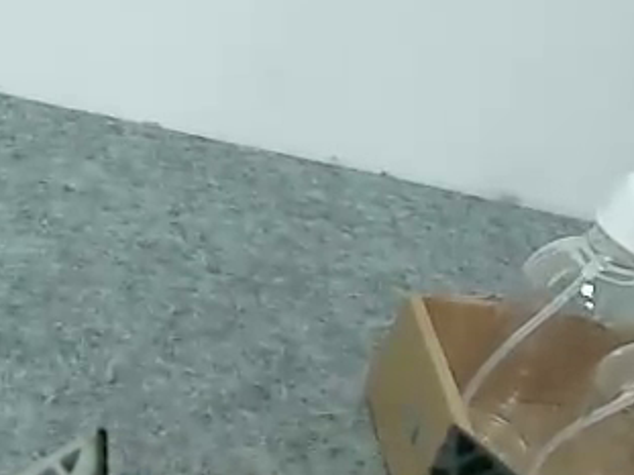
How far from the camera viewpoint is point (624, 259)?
0.339 m

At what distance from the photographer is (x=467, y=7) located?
0.528m

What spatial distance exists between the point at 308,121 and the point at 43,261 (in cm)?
21.6

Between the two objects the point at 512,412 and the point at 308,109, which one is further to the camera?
the point at 308,109

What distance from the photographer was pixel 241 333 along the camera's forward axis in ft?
1.292

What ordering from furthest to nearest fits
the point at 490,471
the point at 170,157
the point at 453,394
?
the point at 170,157 > the point at 453,394 > the point at 490,471

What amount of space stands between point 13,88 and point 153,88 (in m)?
0.081

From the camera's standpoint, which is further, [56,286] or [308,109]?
[308,109]

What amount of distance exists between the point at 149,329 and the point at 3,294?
6.2cm

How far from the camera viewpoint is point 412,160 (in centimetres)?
58.3

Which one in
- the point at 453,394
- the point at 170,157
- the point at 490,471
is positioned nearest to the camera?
the point at 490,471

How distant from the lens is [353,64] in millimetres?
540

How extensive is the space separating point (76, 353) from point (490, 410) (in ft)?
0.537

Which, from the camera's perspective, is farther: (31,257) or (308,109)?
(308,109)

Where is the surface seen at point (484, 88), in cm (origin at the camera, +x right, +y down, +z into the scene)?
(9.6, -8.5, 55.9)

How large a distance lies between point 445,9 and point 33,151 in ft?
0.778

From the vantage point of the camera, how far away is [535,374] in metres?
0.359

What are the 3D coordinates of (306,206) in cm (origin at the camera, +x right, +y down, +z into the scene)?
(-0.5, -1.6, 47.9)

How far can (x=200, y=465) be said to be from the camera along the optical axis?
33.2cm

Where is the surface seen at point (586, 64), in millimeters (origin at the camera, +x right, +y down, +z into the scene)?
(152, -97, 558)

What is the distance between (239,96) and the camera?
54.1cm

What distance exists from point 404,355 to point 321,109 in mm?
227

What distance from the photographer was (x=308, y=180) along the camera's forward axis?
0.498 metres
